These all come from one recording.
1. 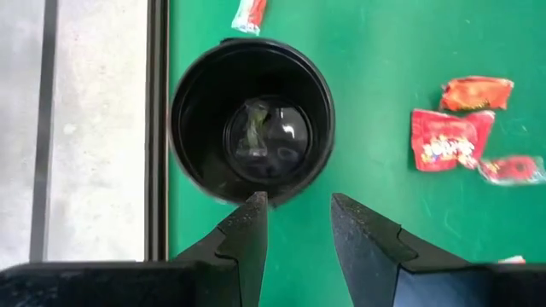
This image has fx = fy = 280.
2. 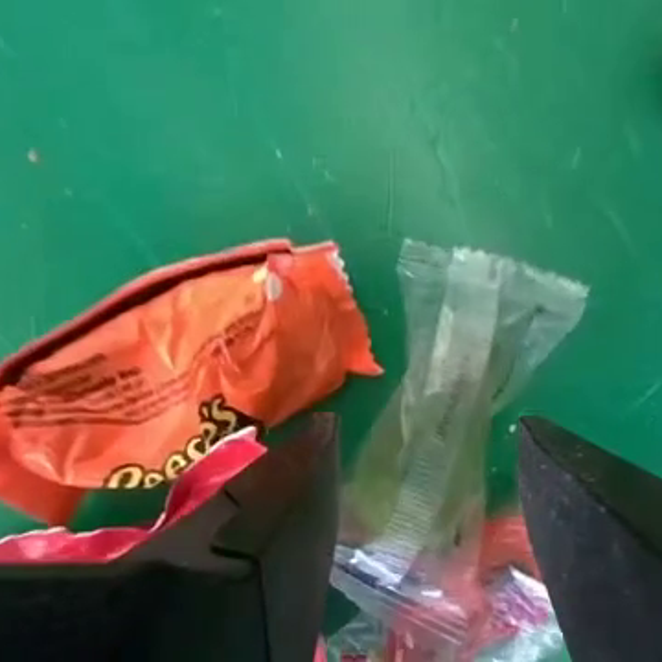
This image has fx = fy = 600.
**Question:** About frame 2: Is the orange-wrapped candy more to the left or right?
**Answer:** left

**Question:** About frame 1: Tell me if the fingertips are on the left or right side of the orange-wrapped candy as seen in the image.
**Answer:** left

